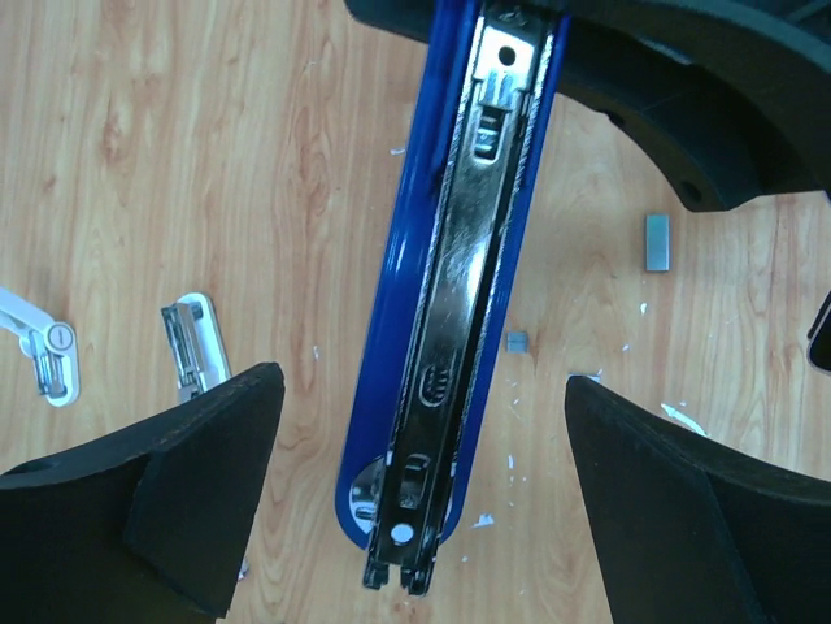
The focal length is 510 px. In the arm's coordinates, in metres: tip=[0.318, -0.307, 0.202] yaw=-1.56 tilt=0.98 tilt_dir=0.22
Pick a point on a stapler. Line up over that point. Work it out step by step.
Stapler: at (670, 98)
Where the gripper would land: (421, 379)
Gap right in the picture ≈ 0.067 m
Gap up in the picture ≈ 0.075 m
Picture right, in the arm's axes = (cos(yaw), sin(yaw)) = (cos(-1.56), sin(-1.56)) = (0.011, -1.000)
Picture up, in the arm's axes = (-sin(yaw), cos(yaw)) = (1.000, 0.011)
Move = gap right × picture right + gap up × picture up = 0.067 × (0.011, -1.000) + 0.075 × (1.000, 0.011) = (0.076, -0.066) m
Target = tip + move = (0.318, -0.307) + (0.076, -0.066) = (0.394, -0.373) m
Distance to move = √(0.076² + (-0.066)²) = 0.101 m
Lined up to begin with (within 0.02 m)? 0.101 ≥ 0.02, so no
